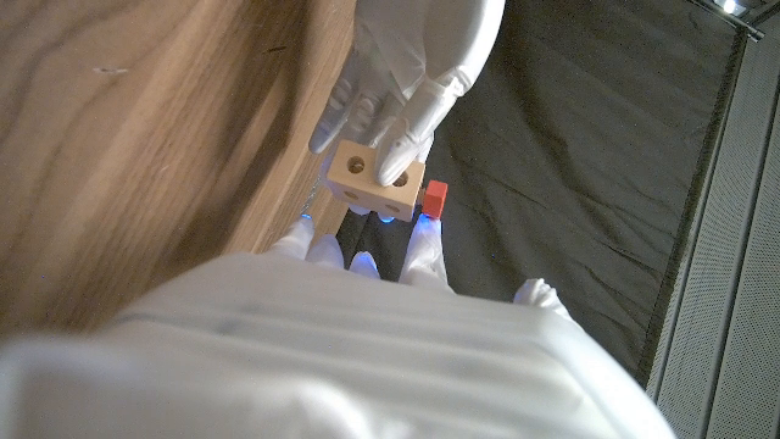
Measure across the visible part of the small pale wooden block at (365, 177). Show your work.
True size ≈ 6.3 cm
Edges: (330, 166), (418, 193)
Size in pixels = √((418 − 330)² + (193 − 166)²) = 92 px
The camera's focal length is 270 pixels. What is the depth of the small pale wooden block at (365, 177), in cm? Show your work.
Distance = focal length × true size / size in pixels = 270 × 6.3 / 92 = 18.5 cm
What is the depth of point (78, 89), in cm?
11.0
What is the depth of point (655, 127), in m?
0.74
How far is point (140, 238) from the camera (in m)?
0.16
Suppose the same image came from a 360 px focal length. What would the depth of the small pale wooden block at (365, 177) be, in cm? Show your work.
Distance = focal length × true size / size in pixels = 360 × 6.3 / 92 = 24.7 cm
